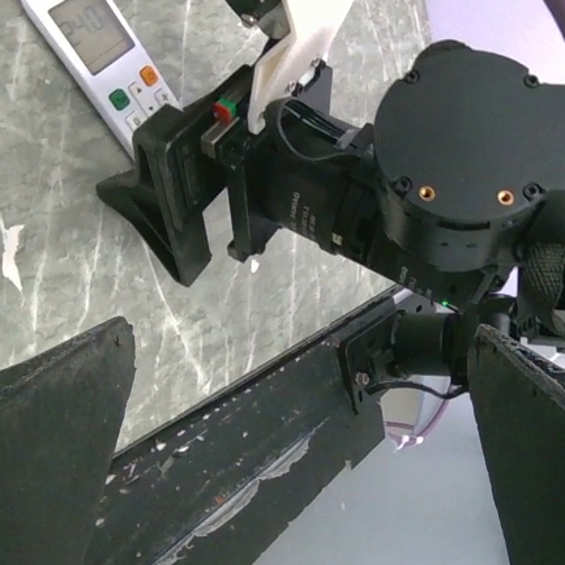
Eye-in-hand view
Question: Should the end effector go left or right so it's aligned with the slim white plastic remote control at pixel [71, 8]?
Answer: left

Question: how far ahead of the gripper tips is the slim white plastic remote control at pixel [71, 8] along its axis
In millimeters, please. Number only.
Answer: 201

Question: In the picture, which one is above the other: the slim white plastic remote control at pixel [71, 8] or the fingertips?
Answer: the slim white plastic remote control at pixel [71, 8]

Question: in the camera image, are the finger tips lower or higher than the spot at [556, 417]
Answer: higher

